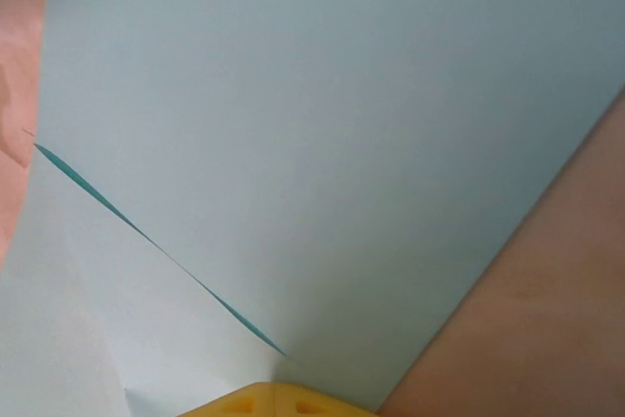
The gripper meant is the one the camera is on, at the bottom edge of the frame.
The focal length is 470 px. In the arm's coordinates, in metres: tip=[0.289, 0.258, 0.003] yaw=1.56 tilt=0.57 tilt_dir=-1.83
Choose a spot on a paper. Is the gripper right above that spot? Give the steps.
Paper: pixel (328, 120)
Spot straight below the gripper: (280, 405)
Gap right in the image ≈ 0.010 m
Gap up in the image ≈ 0.056 m
Image right, in the arm's axes = (cos(yaw), sin(yaw)) = (cos(1.56), sin(1.56)) = (0.011, 1.000)
Image up, in the arm's axes = (-sin(yaw), cos(yaw)) = (-1.000, 0.011)
Move = gap right × image right + gap up × image up = 0.010 × (0.011, 1.000) + 0.056 × (-1.000, 0.011) = (-0.056, 0.011) m
Target = tip + move = (0.289, 0.258) + (-0.056, 0.011) = (0.233, 0.269) m
Length of the move = √((-0.056)² + 0.011²) = 0.057 m
Lined up (within 0.02 m)? 0.057 ≥ 0.02, so no
